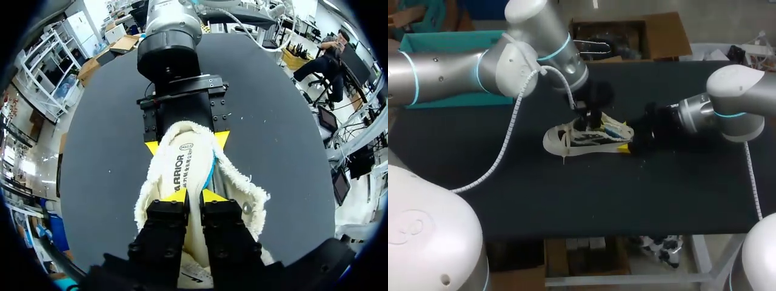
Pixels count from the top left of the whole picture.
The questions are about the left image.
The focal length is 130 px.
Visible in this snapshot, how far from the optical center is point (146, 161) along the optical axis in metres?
0.198

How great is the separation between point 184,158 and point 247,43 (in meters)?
0.456

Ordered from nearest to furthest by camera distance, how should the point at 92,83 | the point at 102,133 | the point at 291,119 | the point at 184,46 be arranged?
the point at 184,46
the point at 291,119
the point at 102,133
the point at 92,83

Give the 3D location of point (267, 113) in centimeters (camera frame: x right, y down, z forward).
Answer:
(13.4, -5.4, 20.9)

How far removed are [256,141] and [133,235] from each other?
25.7cm

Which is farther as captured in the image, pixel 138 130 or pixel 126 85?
pixel 126 85

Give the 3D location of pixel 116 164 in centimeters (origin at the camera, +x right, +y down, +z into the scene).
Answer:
(-14.4, 4.1, 20.1)

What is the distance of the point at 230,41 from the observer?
0.329 metres

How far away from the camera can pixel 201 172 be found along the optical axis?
111 millimetres

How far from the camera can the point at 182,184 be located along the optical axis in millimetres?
110

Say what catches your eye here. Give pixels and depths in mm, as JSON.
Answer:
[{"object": "white insole", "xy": [182, 160], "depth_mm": 124}]

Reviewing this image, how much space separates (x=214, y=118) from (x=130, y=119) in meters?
0.174

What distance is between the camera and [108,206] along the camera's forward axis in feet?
0.565

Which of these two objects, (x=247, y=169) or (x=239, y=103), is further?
(x=239, y=103)

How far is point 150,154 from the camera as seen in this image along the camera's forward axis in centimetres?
20.2

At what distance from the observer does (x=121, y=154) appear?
0.683 ft

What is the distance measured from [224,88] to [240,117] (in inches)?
2.96

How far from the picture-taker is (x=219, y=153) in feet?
0.437
